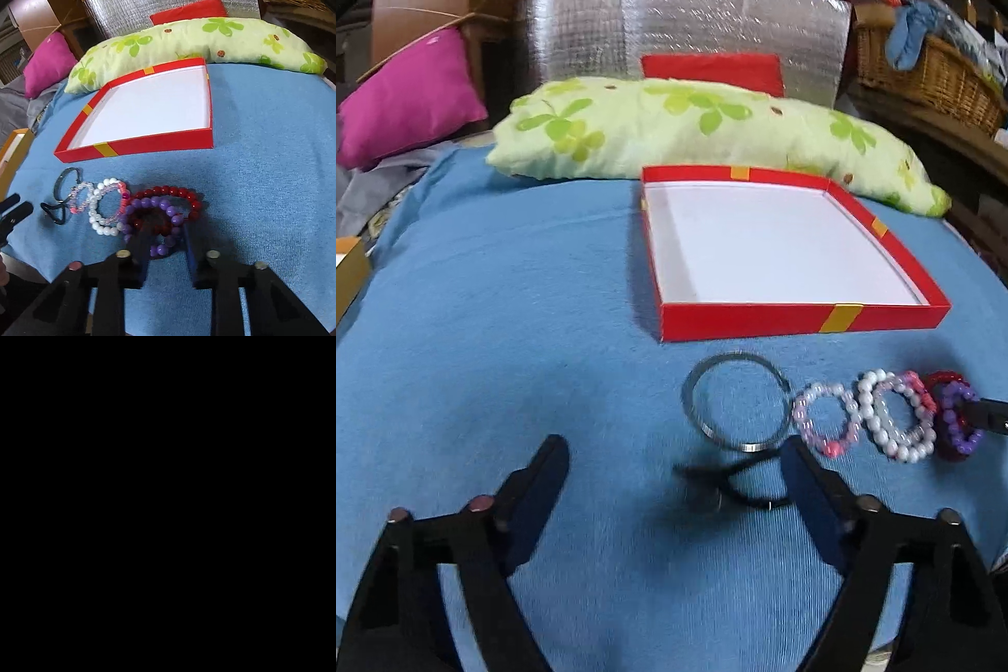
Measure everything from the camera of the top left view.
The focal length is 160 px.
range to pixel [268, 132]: 169 millimeters
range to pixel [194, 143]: 173 millimeters
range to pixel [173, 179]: 167 millimeters
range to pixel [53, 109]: 545 millimeters
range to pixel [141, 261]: 71 millimeters
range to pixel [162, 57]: 333 millimeters
